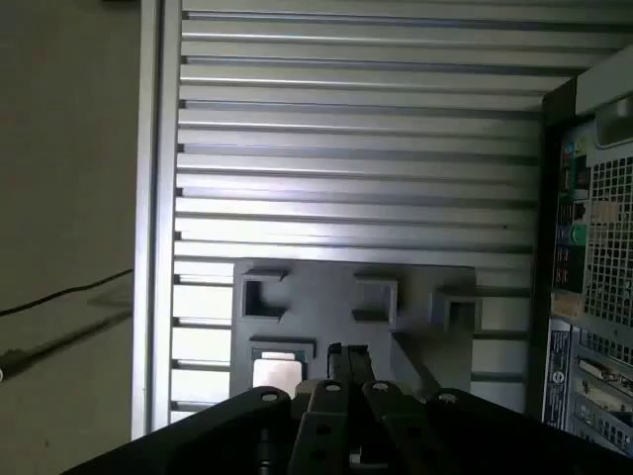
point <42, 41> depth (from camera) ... 117.7 centimeters
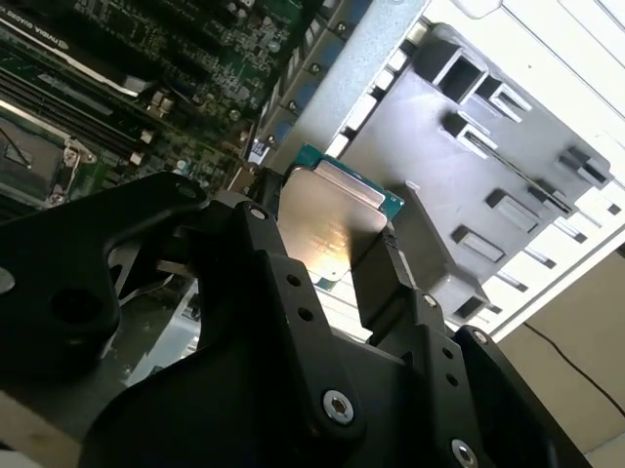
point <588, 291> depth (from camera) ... 154.1 centimeters
